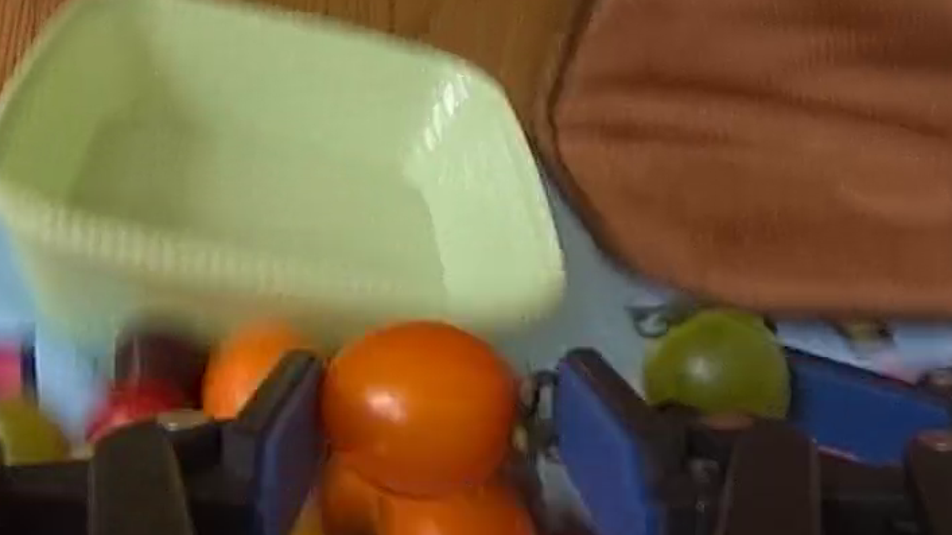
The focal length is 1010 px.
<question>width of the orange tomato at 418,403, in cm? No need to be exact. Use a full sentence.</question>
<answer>The physical width of the orange tomato at 418,403 comes out to 3 centimetres.</answer>
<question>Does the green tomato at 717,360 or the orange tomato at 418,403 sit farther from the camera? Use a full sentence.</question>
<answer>Of the green tomato at 717,360 and the orange tomato at 418,403, the one sitting further away is the green tomato.</answer>
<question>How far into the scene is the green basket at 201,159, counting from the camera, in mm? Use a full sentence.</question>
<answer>From the viewpoint of this photo, the green basket at 201,159 is 381 millimetres away.</answer>
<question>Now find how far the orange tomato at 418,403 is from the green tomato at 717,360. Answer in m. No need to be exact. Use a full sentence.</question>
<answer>As the crow flies, the green tomato at 717,360 to the orange tomato at 418,403 is 0.07 metres.</answer>
